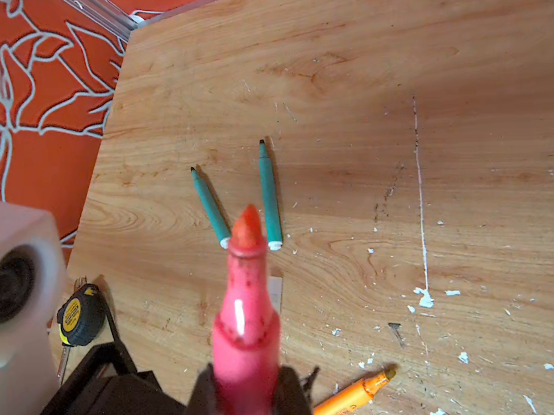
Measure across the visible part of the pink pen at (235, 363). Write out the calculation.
Real size ≈ 1.4 cm
Edges: (213, 363), (278, 363)
Apparent size = 278 - 213 = 65 px
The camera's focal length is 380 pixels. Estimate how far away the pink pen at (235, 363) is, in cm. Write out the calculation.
Distance from the camera = focal length · real size / apparent size = 380 · 1.4 / 65 = 8.2 cm
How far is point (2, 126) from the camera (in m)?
0.615
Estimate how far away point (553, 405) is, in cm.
24.9
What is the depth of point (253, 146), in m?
0.469
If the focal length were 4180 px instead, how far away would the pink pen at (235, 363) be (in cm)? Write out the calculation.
Distance from the camera = focal length · real size / apparent size = 4180 · 1.4 / 65 = 90.0 cm
